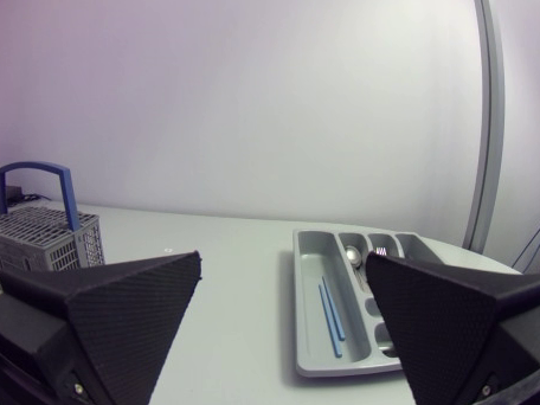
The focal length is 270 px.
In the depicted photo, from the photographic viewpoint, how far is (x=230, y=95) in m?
0.744

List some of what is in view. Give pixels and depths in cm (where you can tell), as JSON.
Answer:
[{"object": "organizer", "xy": [332, 300], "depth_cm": 40.6}, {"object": "basket", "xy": [37, 232]}]

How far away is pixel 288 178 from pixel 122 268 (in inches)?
29.49

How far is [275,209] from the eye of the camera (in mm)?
826

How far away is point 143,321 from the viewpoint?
0.064 metres

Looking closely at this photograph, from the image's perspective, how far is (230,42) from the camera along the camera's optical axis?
2.294ft

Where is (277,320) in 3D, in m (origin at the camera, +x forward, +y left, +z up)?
(0.360, -0.009, -0.169)

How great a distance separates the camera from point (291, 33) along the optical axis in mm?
687

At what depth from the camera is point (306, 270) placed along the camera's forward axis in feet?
1.667

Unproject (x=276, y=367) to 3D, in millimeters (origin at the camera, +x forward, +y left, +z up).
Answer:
(270, -5, -192)

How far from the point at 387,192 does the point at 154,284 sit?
0.839m

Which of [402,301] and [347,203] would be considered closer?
[402,301]

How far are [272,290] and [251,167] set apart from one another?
445 mm

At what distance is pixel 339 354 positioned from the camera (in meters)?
0.282

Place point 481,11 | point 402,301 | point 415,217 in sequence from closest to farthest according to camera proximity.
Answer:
1. point 402,301
2. point 481,11
3. point 415,217

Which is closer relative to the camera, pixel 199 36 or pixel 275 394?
pixel 275 394

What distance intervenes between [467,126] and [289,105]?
630 mm

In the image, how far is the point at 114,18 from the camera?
672 millimetres
